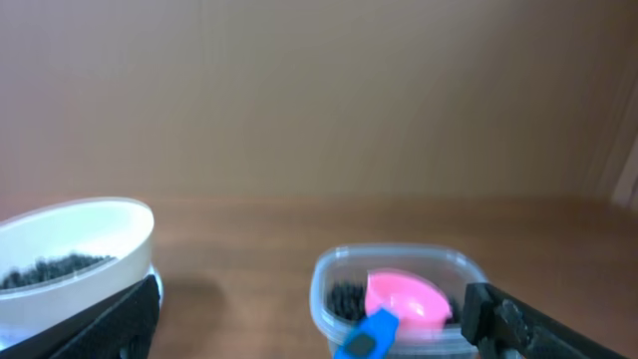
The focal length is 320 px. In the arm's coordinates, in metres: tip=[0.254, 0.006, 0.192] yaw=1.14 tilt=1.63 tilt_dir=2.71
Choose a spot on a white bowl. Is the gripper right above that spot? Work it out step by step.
White bowl: at (94, 225)
Where the gripper would land: below the picture
Error right in the picture ≈ -0.271 m
Error up in the picture ≈ 0.263 m
Picture right, in the arm's axes = (cos(yaw), sin(yaw)) = (cos(1.14), sin(1.14)) = (0.418, 0.909)
Picture up, in the arm's axes = (-sin(yaw), cos(yaw)) = (-0.909, 0.418)
Move = error right × picture right + error up × picture up = -0.271 × (0.418, 0.909) + 0.263 × (-0.909, 0.418) = (-0.352, -0.136) m
New position = tip + move = (0.254, 0.006) + (-0.352, -0.136) = (-0.098, -0.130) m
Distance to move = √((-0.352)² + (-0.136)²) = 0.377 m
Lined up (within 0.02 m)? 0.377 ≥ 0.02, so no
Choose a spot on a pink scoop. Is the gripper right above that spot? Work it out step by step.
Pink scoop: at (400, 292)
Where the gripper would land: below the picture
Error right in the picture ≈ 0.080 m
Error up in the picture ≈ 0.180 m
Picture right, in the arm's axes = (cos(yaw), sin(yaw)) = (cos(1.14), sin(1.14)) = (0.418, 0.909)
Picture up, in the arm's axes = (-sin(yaw), cos(yaw)) = (-0.909, 0.418)
Move = error right × picture right + error up × picture up = 0.080 × (0.418, 0.909) + 0.180 × (-0.909, 0.418) = (-0.130, 0.148) m
New position = tip + move = (0.254, 0.006) + (-0.130, 0.148) = (0.124, 0.154) m
Distance to move = √((-0.130)² + 0.148²) = 0.197 m
Lined up (within 0.02 m)? 0.197 ≥ 0.02, so no
